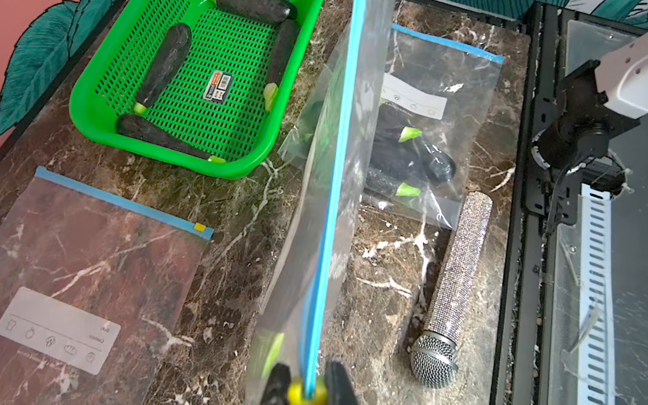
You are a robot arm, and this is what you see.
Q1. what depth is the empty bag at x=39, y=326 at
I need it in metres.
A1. About 0.461 m.

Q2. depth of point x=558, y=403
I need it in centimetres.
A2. About 46.4 cm.

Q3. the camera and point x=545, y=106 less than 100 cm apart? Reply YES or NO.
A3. YES.

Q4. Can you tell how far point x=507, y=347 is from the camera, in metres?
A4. About 0.485 m.

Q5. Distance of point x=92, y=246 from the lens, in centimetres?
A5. About 49.8 cm.

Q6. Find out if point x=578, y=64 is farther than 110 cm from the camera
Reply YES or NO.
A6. NO.

